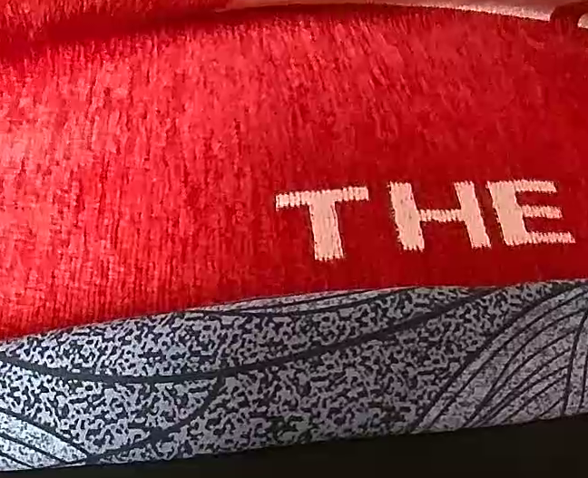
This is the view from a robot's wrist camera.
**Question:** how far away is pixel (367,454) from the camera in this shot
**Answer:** about 10.8 centimeters

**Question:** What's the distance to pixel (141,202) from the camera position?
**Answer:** about 16.6 centimeters

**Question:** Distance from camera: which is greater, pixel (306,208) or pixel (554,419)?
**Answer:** pixel (306,208)

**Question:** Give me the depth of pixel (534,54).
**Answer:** about 22.7 centimeters

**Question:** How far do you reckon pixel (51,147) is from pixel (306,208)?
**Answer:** about 9.0 centimeters

